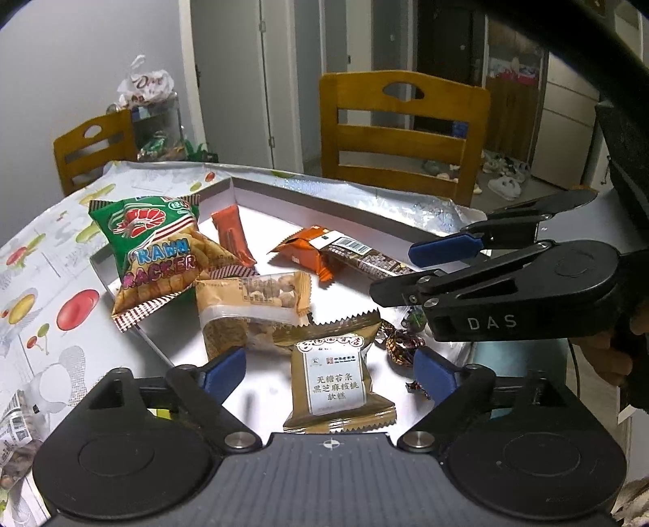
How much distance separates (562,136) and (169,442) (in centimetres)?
336.5

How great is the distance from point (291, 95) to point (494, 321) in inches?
95.49

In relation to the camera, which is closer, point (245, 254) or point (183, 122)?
point (245, 254)

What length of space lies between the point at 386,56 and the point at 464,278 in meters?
3.824

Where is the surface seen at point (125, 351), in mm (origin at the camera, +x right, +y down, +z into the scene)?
(-160, 58, 191)

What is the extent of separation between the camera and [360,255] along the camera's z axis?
0.742 feet

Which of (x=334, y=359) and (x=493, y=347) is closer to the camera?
(x=334, y=359)

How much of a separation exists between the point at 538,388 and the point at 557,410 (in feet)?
0.056

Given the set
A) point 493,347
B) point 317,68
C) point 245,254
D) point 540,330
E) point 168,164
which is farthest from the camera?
point 317,68

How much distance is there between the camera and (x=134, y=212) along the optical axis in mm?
180

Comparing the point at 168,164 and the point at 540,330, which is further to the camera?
the point at 168,164

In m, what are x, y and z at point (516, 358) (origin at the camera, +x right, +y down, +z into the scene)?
(0.129, 0.058, 0.180)

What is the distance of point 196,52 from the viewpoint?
1982 mm

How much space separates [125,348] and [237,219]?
0.559 feet

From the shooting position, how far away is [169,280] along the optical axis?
17.4 centimetres

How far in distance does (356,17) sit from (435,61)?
49.31 inches

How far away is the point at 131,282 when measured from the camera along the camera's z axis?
156 millimetres

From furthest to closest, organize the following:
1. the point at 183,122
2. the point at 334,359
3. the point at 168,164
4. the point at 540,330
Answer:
the point at 183,122
the point at 168,164
the point at 334,359
the point at 540,330

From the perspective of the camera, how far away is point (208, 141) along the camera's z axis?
260.7 centimetres

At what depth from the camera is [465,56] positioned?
2792 mm

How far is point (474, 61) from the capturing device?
9.024ft

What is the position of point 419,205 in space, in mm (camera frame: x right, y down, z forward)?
(89, -72, 295)

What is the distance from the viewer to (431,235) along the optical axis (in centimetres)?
23.2
